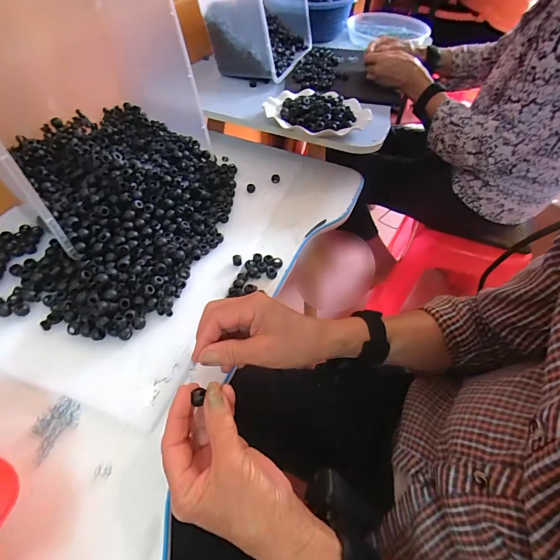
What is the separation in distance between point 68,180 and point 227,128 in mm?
344

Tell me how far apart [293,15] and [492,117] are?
21.54 inches

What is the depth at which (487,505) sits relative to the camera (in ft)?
0.88

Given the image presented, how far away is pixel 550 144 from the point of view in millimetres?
604

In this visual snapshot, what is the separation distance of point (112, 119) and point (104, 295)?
35.3 cm

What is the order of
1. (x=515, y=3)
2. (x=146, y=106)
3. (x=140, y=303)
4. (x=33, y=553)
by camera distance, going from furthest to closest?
1. (x=515, y=3)
2. (x=146, y=106)
3. (x=140, y=303)
4. (x=33, y=553)

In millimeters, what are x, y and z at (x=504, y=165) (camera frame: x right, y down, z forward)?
(408, -209, 624)

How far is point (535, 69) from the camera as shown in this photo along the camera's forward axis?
1.761ft

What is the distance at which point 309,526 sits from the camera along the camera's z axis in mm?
262

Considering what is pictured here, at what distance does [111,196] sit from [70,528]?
1.204ft

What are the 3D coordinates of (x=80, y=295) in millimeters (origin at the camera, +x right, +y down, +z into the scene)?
(-231, 17, 397)

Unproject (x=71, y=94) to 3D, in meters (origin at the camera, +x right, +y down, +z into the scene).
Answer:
(-0.354, -0.315, 0.580)

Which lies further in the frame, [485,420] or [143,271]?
[143,271]

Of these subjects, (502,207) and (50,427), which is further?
(502,207)

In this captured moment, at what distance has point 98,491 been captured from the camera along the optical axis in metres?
0.30

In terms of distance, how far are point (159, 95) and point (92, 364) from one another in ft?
1.61

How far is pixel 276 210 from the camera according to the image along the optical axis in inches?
22.22

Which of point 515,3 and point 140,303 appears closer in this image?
point 140,303

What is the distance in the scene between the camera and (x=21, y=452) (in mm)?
315

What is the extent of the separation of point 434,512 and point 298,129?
1.742ft

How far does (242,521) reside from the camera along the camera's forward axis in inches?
9.34

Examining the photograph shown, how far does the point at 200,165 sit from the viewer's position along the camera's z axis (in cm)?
57.6

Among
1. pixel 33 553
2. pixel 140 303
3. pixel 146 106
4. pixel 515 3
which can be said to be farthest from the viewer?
pixel 515 3
